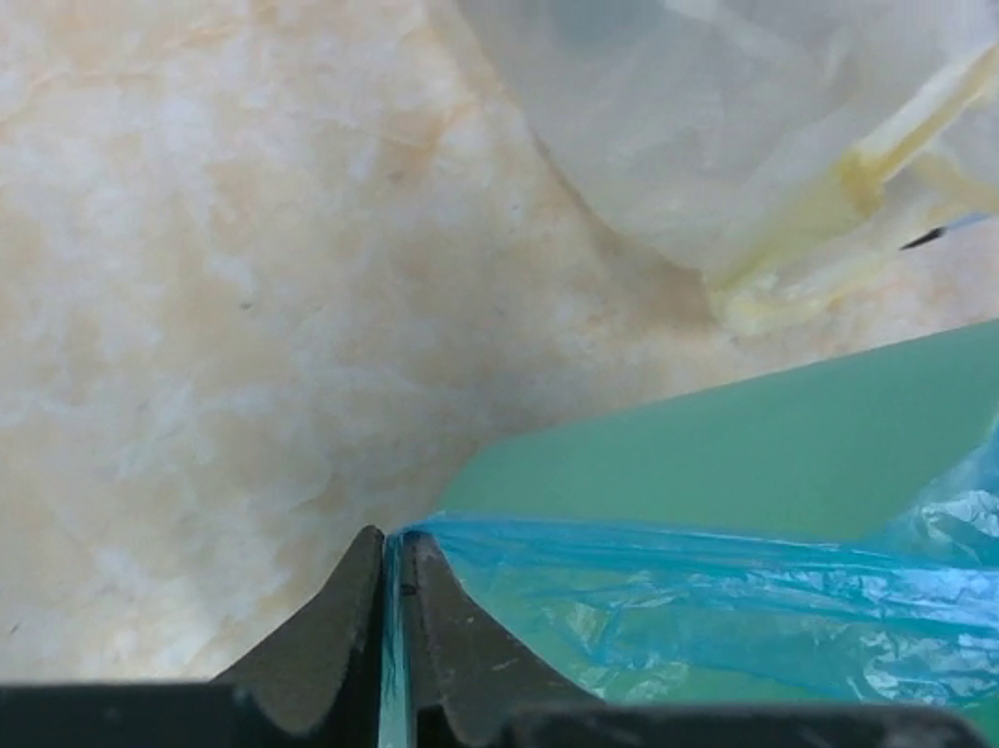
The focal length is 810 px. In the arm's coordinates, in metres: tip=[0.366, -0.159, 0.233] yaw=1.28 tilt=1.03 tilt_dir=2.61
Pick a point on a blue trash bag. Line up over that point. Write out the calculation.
Blue trash bag: pixel (985, 613)
Spot straight below the gripper: (213, 544)
Error right in the picture ≈ 0.185 m
Error up in the picture ≈ -0.019 m
Picture right, in the arm's axes = (cos(yaw), sin(yaw)) = (cos(1.28), sin(1.28)) = (0.287, 0.958)
Picture up, in the arm's axes = (-sin(yaw), cos(yaw)) = (-0.958, 0.287)
Move = error right × picture right + error up × picture up = 0.185 × (0.287, 0.958) + (-0.019) × (-0.958, 0.287) = (0.071, 0.172) m
Goal = tip + move = (0.366, -0.159) + (0.071, 0.172) = (0.437, 0.013) m
Length of the move = √(0.071² + 0.172²) = 0.186 m
Lined up already (within 0.02 m)? 0.186 ≥ 0.02, so no
